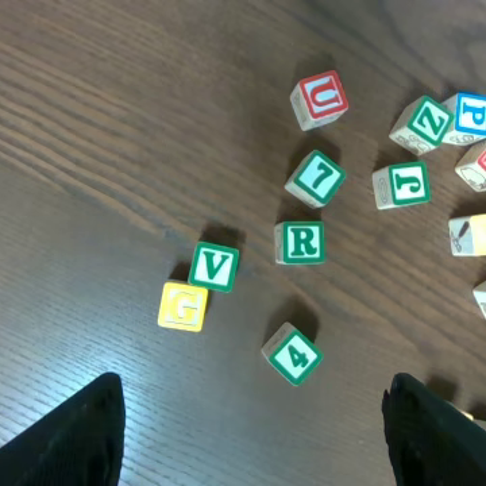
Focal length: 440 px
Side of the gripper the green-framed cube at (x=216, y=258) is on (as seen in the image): left
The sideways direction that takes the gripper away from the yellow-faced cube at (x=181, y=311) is right.
